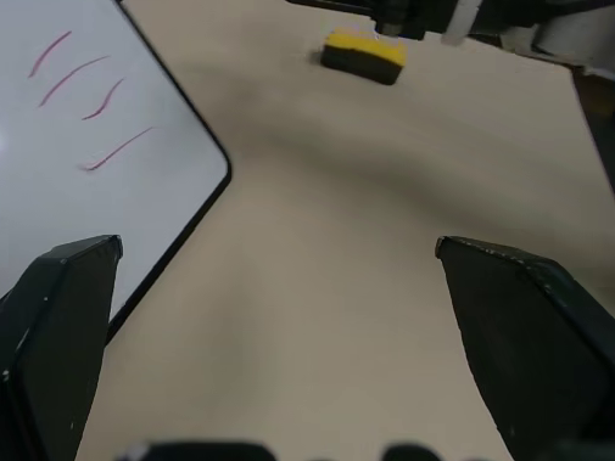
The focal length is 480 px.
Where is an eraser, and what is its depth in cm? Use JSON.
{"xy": [364, 54], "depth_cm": 42.7}
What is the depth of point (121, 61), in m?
0.262
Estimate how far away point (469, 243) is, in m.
0.093
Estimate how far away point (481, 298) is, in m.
0.086
